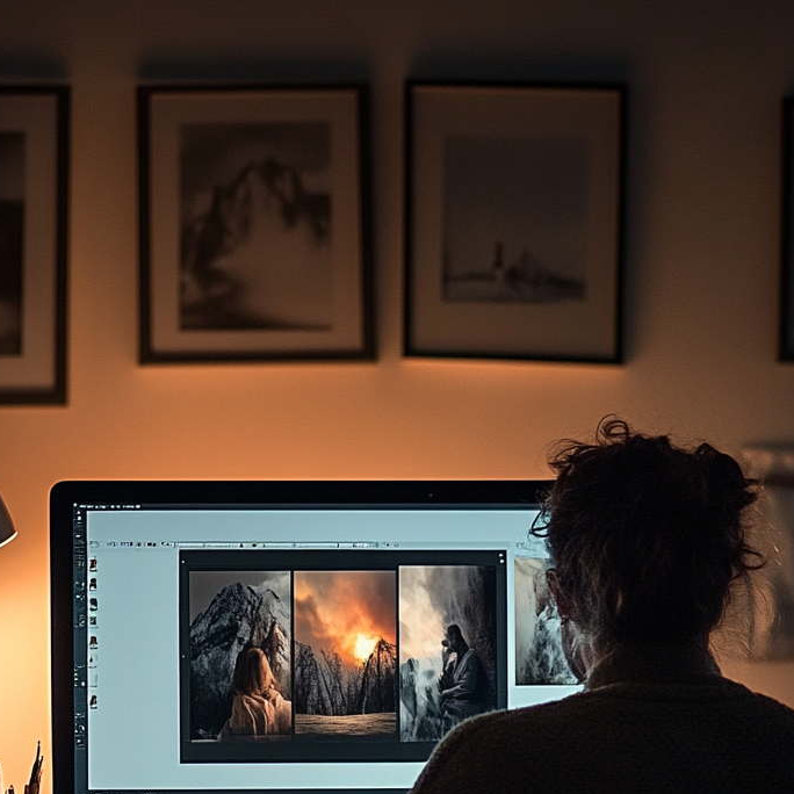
Operator: I need to know which of point (629,141) and the desktop computer monitor is farther from the camera.
Robot: Point (629,141)
Operator: Estimate depth: point (349,547).
Robot: 2.3 m
Operator: How much distance separates the camera from point (691,252)?
Robot: 2.7 m
Operator: distance from camera to point (673,737)?
Robot: 1.9 m
Operator: Length of the straight line joining point (349,547) and point (629,141)?
Robot: 0.7 m
Operator: How far is point (673,737) away from the desktop computer monitor @ (275,670)?
Robot: 0.6 m
